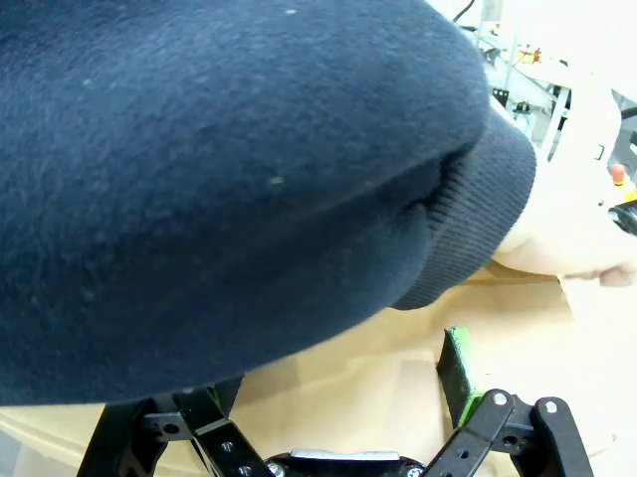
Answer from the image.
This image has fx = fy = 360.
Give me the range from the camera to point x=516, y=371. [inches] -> 10.0 inches.
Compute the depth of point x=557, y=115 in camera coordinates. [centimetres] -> 144.5 centimetres.
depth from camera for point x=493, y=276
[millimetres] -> 330 millimetres.
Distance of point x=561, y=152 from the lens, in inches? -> 22.9 inches.
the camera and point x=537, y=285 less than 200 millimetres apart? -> Nope.
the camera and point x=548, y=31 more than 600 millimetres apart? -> Yep.
